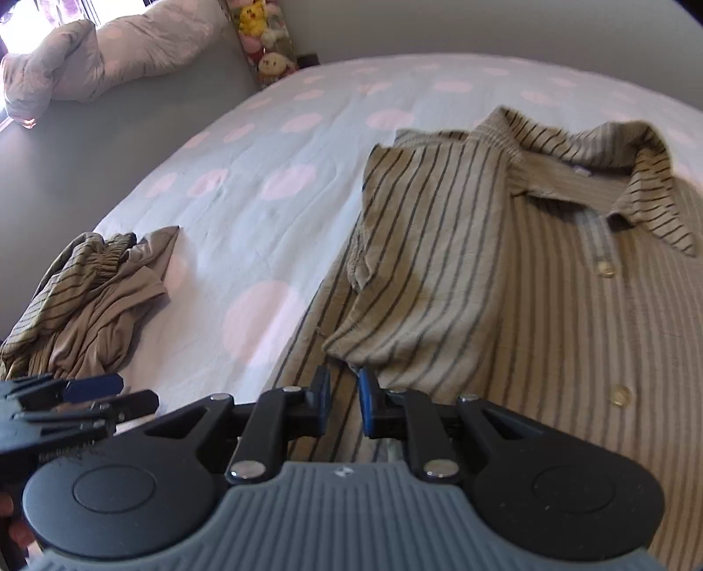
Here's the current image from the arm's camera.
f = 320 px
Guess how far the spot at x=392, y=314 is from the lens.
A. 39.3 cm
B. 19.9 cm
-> B. 19.9 cm
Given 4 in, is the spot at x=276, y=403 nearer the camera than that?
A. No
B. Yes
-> B. Yes
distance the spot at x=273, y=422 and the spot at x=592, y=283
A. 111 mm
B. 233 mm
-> B. 233 mm
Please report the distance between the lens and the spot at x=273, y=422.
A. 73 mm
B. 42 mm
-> A. 73 mm
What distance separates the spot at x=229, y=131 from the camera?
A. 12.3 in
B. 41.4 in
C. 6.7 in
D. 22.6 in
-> D. 22.6 in
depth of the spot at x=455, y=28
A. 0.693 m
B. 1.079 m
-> B. 1.079 m
